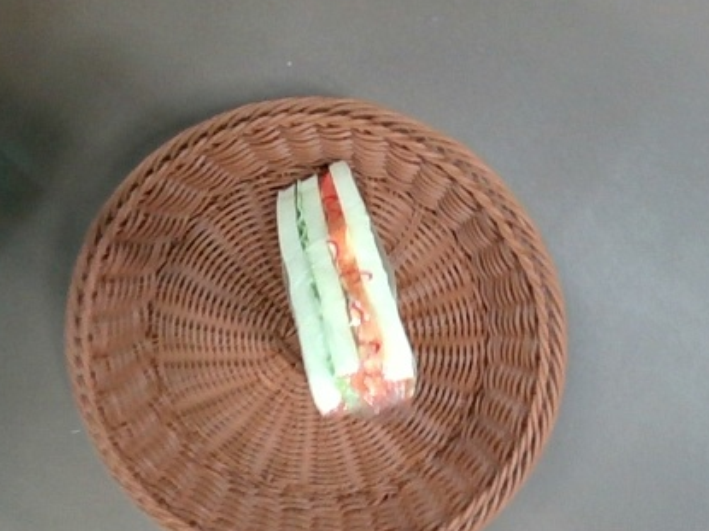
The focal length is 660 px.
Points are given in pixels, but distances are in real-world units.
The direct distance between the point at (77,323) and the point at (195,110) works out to 0.150 m.
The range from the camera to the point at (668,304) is 0.423 m.
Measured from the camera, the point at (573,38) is 0.403 m away.
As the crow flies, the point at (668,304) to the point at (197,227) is 0.300 m.
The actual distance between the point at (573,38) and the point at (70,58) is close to 0.306 m.
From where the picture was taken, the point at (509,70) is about 0.407 m away.
